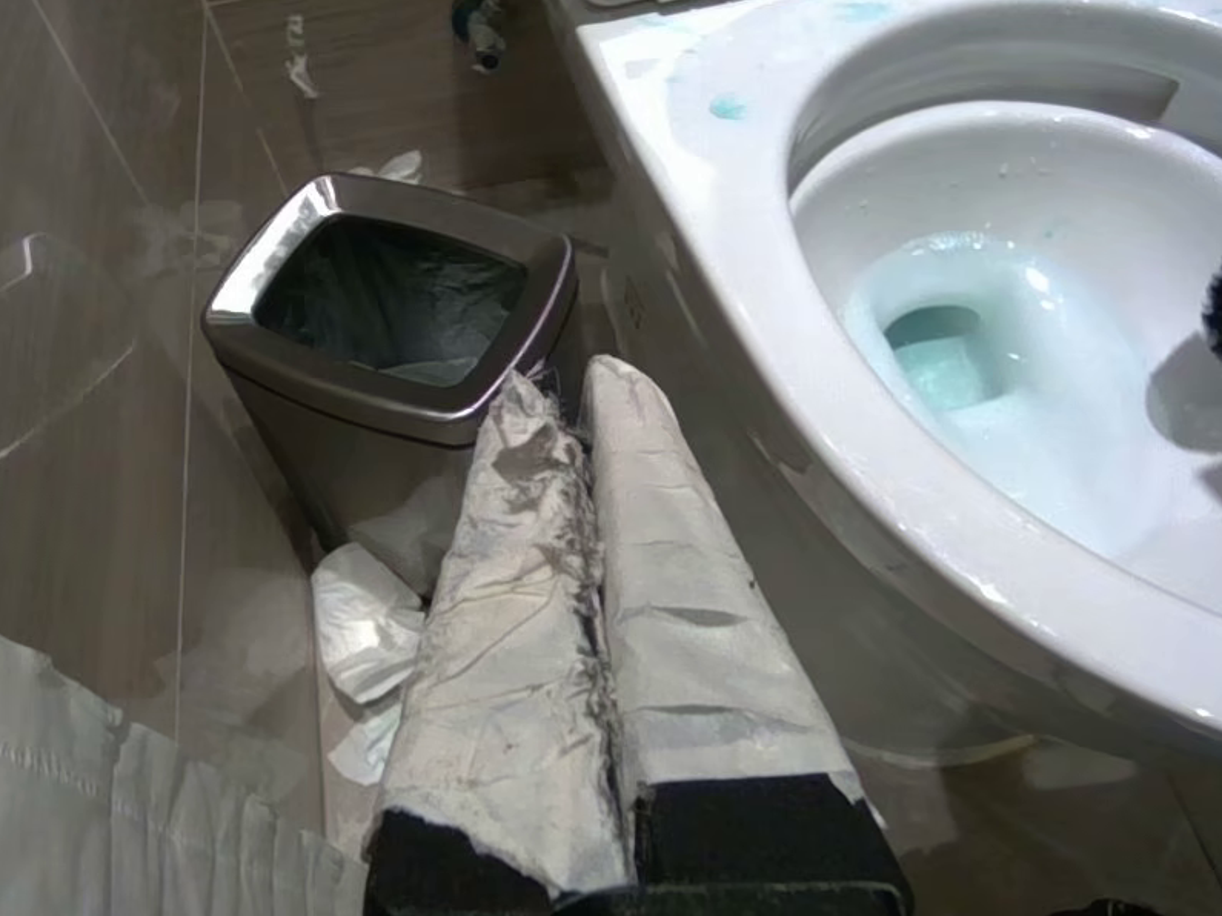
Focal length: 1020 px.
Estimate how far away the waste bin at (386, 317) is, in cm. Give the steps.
True size ≈ 23.7 cm
Edges: (295, 492), (451, 195)
Apparent size = √((451 − 295)² + (492 − 195)²) = 335 px
Depth = focal length × true size ÷ apparent size = 1020 × 23.7 ÷ 335 = 72.2 cm
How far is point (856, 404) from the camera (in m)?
0.418
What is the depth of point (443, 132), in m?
1.078
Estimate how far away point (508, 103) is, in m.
1.042
